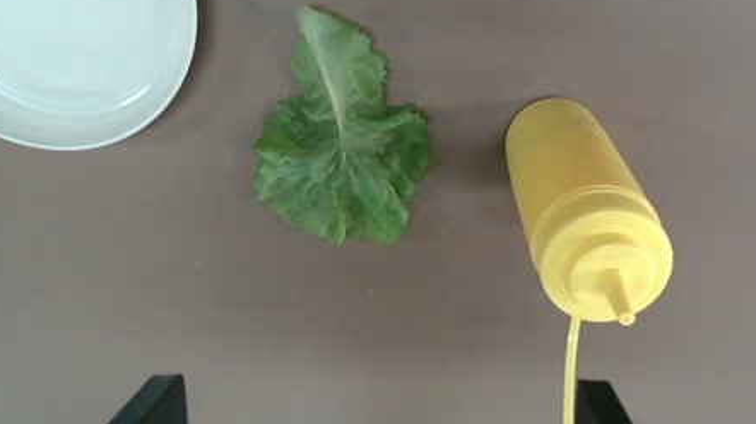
The distance from the camera to the yellow squeeze bottle at pixel (601,247) is 29.4 cm.
Along the gripper's pointing direction, the leaf at pixel (342,153) lies ahead of the fingertips by 28.2 cm.
For the TCP to aim directly at the leaf at pixel (342,153), the required in-plane correction is 4.5 cm left and 2.9 cm up.
The off-center distance of the yellow squeeze bottle at pixel (601,247) from the gripper centerline is 8.7 cm right.
